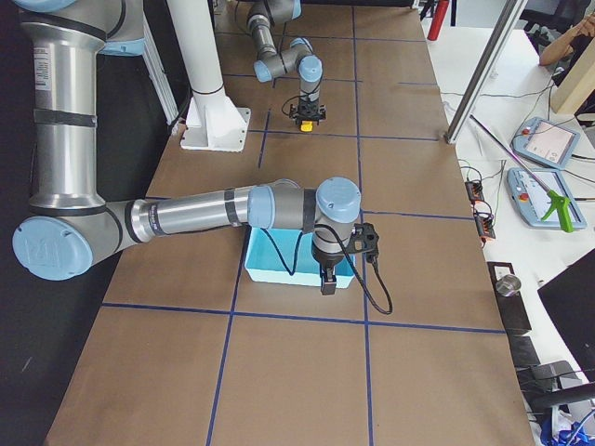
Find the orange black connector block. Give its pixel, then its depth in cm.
(484, 222), 128.5 cm
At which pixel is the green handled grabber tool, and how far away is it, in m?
(561, 203), 1.240 m
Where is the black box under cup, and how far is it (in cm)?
(513, 313), 106.2 cm
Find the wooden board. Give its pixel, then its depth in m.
(577, 84), 1.597 m
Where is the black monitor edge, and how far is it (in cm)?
(568, 298), 90.2 cm
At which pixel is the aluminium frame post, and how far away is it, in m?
(483, 73), 1.174 m
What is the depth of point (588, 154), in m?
1.561
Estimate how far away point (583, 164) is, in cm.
152.0
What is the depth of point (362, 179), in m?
1.330
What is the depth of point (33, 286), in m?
0.874
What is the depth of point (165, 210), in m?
0.717
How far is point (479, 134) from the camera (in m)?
1.620
